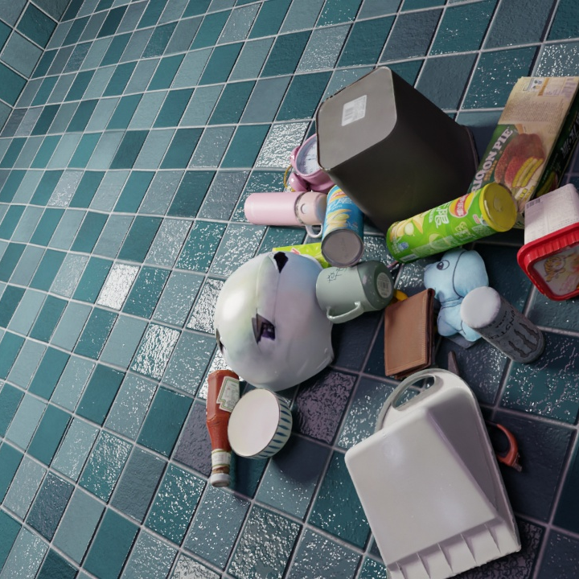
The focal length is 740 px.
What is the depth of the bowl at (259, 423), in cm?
123.1
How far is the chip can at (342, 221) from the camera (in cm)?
125.0
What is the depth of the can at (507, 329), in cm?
98.5
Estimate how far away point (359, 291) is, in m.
1.152
